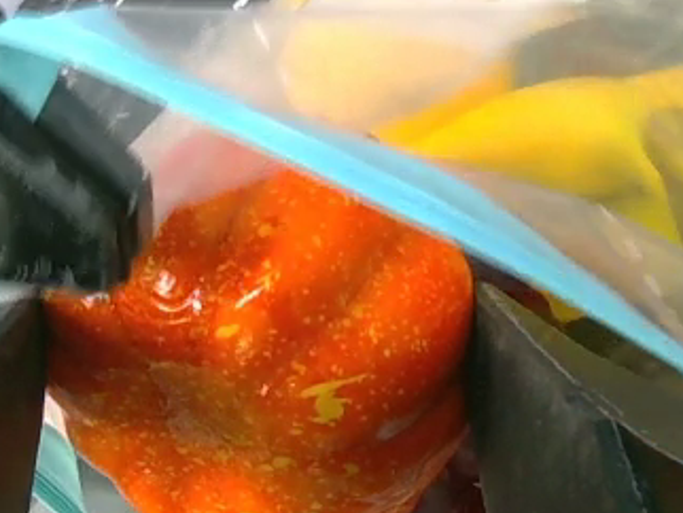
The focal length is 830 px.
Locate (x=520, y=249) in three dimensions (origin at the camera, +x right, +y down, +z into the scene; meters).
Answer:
(0.023, -0.001, 0.109)

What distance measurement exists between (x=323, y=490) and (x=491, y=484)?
0.027 m

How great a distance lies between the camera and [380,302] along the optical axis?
124 mm

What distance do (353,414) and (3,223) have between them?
5.6 cm

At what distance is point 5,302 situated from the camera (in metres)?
0.130

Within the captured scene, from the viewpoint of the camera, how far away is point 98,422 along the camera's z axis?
0.135m

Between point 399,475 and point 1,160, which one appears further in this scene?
point 399,475

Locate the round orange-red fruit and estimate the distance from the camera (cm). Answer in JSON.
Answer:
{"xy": [272, 367], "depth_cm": 11.9}

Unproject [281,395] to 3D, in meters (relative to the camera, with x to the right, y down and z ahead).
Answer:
(-0.009, 0.020, 0.120)

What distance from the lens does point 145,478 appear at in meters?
0.138

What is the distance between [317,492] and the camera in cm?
12.9

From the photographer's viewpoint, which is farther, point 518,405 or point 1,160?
point 518,405

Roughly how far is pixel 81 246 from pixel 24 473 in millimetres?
45

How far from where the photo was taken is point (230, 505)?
0.134 m

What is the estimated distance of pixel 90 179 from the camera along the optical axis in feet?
0.317

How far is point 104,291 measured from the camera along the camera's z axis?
102mm
